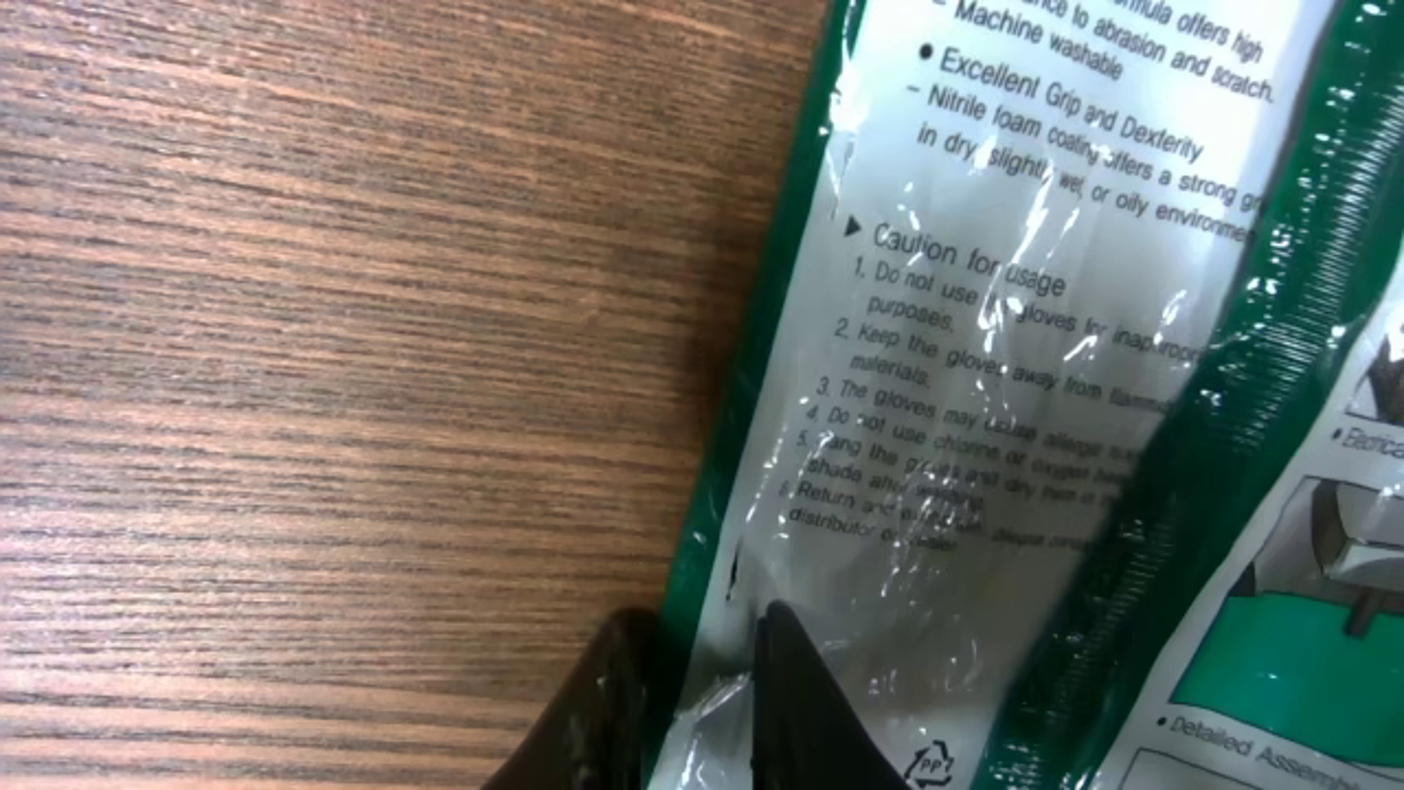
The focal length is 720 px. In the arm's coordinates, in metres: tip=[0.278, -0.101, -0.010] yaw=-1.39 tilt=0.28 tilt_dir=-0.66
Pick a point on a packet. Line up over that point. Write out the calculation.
Packet: pixel (1025, 211)
Spot straight below the gripper: (697, 650)
Offset right in the picture ~ 0.039 m
Offset up in the picture ~ 0.057 m
Picture right, in the arm's axes = (cos(yaw), sin(yaw)) = (cos(-1.39), sin(-1.39)) = (0.180, -0.984)
Picture up, in the arm's axes = (-sin(yaw), cos(yaw)) = (0.984, 0.180)
Move = offset right * picture right + offset up * picture up = 0.039 * (0.180, -0.984) + 0.057 * (0.984, 0.180) = (0.063, -0.028) m
New position = tip + move = (0.278, -0.101) + (0.063, -0.028) = (0.341, -0.129) m
Distance to move = sqrt(0.063**2 + (-0.028)**2) = 0.069 m
Lined up already (within 0.02 m)? 0.069 >= 0.02, so no
